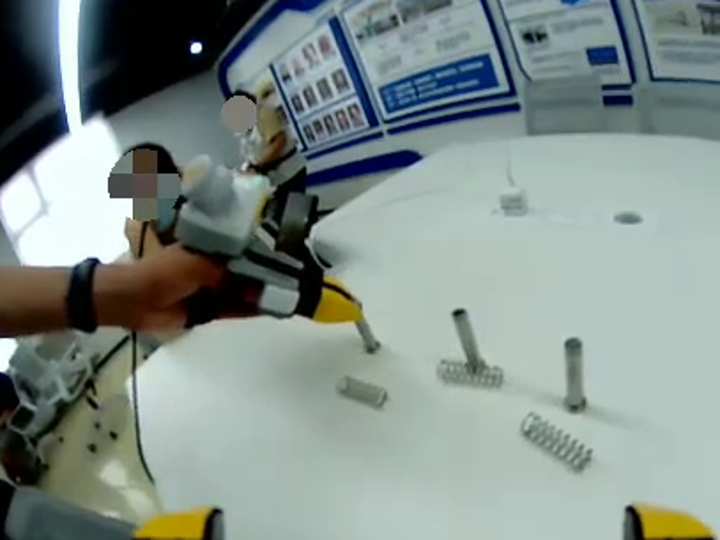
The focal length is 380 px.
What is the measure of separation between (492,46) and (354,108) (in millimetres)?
1360

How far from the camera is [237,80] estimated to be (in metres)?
3.861

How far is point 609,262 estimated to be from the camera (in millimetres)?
330

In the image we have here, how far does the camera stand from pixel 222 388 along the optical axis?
42.9 cm

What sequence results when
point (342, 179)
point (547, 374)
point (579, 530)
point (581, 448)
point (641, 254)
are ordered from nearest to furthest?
point (579, 530) < point (581, 448) < point (547, 374) < point (641, 254) < point (342, 179)

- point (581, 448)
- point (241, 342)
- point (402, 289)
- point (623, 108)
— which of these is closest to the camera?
point (581, 448)

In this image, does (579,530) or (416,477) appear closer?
(579,530)

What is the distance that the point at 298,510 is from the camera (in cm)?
23.0

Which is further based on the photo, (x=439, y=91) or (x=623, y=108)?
(x=439, y=91)

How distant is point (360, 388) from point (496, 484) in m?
0.150

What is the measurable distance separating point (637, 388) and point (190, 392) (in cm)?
51.4

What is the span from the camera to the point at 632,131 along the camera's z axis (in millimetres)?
1549

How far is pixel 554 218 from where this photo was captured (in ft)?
1.519

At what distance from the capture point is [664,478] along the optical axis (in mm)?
132

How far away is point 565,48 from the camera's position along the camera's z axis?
1.569 metres

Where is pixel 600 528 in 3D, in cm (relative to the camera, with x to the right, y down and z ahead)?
(12.5, 13.5, 13.1)

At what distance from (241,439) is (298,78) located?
3.547 meters

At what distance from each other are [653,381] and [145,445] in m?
0.558

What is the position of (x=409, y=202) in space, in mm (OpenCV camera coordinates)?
(99, -142, 765)

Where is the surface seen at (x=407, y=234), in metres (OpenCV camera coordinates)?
(0.076, -0.058, 0.603)

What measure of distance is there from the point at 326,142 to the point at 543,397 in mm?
3530

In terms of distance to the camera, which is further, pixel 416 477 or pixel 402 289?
pixel 402 289

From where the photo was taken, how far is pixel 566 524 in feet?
0.470
